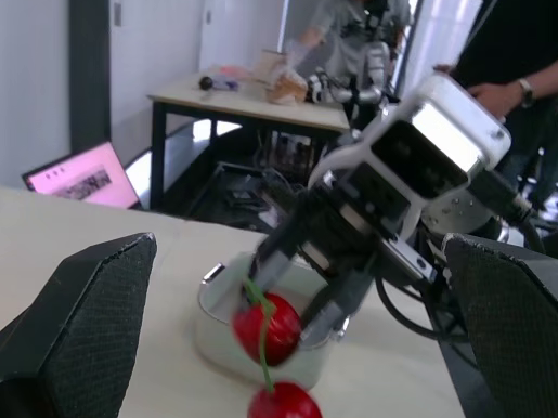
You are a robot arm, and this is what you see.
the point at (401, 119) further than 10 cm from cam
yes
